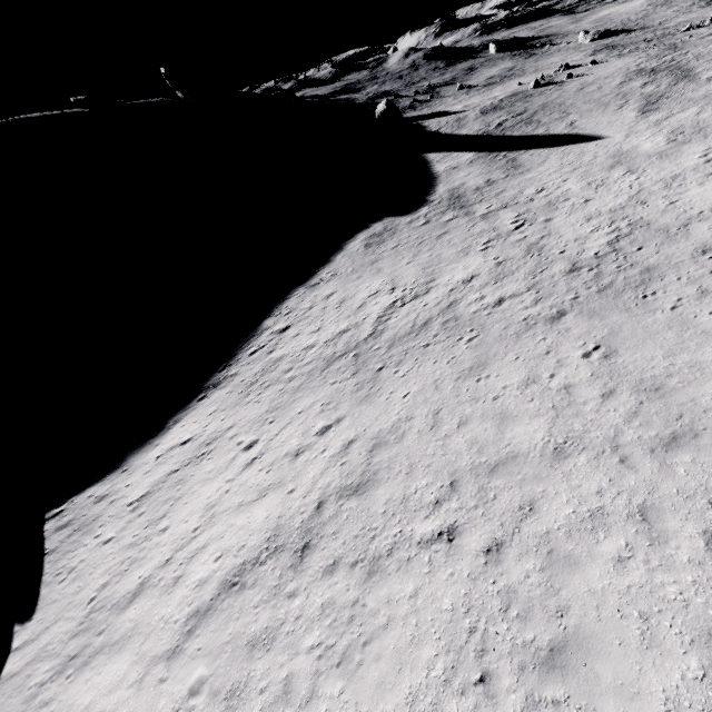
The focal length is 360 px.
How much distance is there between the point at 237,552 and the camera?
1091 cm

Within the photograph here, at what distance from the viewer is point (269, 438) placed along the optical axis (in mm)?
14703

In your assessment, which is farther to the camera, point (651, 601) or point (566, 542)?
point (566, 542)

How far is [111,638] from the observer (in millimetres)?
10227

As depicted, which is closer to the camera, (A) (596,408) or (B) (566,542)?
(B) (566,542)

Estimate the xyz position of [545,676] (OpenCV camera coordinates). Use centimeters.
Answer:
(334, 566, 627)

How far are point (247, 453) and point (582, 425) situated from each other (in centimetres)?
1185

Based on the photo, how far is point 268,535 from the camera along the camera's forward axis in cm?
1096

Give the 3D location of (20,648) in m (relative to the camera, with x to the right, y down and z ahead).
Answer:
(-10.26, 8.93, 10.89)

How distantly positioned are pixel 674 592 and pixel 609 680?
2.03m

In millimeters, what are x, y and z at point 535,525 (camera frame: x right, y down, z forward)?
(4191, 3958, 8305)

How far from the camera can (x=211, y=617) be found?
9.56m

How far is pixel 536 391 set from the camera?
1142cm

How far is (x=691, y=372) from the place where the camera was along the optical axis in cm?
1002

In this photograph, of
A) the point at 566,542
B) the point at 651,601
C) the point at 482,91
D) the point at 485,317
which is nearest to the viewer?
the point at 651,601

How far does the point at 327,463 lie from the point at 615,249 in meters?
16.2

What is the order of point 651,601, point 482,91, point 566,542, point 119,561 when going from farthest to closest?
point 482,91
point 119,561
point 566,542
point 651,601

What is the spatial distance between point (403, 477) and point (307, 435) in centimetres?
470

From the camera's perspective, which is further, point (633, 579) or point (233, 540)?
point (233, 540)

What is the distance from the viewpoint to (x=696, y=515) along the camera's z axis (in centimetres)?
734

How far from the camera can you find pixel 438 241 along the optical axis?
24.2m

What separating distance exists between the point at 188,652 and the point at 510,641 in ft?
25.7

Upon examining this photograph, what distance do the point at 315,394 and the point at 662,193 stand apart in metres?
22.1
